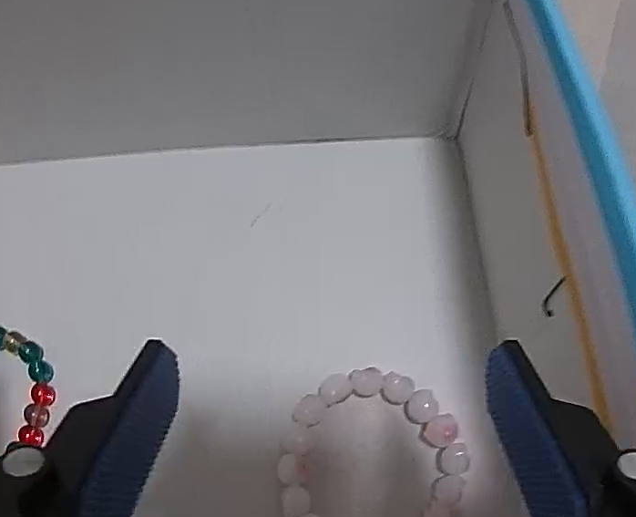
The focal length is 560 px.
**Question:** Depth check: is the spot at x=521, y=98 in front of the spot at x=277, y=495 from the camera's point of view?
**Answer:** yes

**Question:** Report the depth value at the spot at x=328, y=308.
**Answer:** Around 22.6 cm.

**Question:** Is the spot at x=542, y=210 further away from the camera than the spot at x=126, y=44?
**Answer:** no

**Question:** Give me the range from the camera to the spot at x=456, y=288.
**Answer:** 22.7 cm from the camera.

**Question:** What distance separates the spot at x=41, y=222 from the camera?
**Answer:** 24.6 cm from the camera.

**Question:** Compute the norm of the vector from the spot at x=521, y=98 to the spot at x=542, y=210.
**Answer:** ~3.7 cm

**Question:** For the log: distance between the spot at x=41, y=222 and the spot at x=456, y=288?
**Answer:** That's roughly 19.3 cm.

